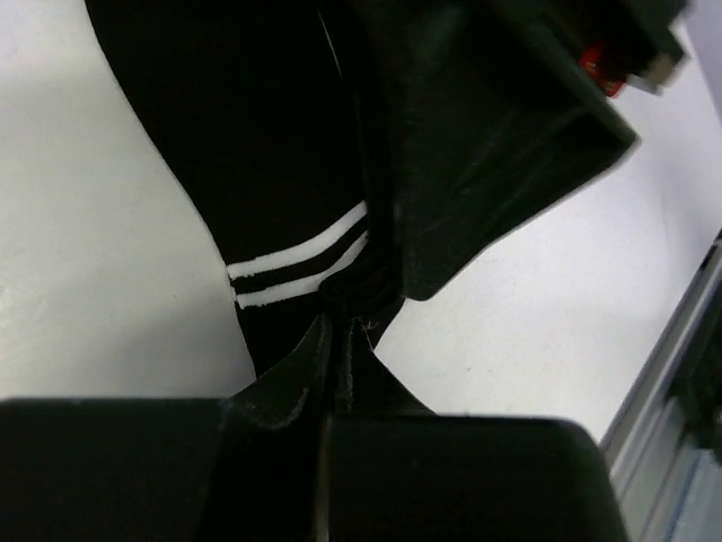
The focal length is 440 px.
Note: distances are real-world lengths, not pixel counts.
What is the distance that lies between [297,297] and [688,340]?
0.323 meters

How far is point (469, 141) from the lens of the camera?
0.113m

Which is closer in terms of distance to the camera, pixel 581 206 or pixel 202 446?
pixel 202 446

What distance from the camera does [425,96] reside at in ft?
0.327

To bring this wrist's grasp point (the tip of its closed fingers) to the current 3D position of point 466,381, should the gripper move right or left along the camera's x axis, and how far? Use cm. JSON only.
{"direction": "right", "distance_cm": 5.3}

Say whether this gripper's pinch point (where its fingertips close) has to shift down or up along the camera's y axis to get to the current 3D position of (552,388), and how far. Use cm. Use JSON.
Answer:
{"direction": "down", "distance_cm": 4.2}

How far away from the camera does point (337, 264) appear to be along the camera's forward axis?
162 mm

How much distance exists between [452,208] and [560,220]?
0.532ft

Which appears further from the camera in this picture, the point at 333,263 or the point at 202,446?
the point at 333,263

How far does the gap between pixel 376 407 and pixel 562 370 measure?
19.3cm

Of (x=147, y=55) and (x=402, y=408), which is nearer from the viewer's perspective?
(x=402, y=408)

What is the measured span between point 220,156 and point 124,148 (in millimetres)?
28

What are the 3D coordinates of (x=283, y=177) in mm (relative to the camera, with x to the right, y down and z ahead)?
(-27, -34, 157)

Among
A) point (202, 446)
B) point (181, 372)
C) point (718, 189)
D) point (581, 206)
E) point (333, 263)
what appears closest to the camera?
point (202, 446)

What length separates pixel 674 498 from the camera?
273 mm

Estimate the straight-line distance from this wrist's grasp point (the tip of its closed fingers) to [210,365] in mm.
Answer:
43

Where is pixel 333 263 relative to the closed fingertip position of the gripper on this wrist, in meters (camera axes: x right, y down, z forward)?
(-0.004, -0.021, 0.012)

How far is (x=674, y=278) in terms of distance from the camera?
13.35 inches

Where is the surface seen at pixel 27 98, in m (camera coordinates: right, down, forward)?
(-0.090, -0.047, 0.118)

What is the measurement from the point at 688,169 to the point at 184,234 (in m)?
0.451

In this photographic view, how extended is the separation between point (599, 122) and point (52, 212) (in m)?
0.145

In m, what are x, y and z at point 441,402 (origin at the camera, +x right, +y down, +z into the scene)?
(0.034, 0.053, 0.183)

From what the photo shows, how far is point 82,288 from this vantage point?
11.8cm

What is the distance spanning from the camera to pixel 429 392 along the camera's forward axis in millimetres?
180

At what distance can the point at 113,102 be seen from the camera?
0.428 feet

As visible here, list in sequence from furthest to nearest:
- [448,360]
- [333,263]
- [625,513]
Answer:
[625,513], [448,360], [333,263]

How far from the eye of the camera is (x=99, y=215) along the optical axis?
0.403 ft
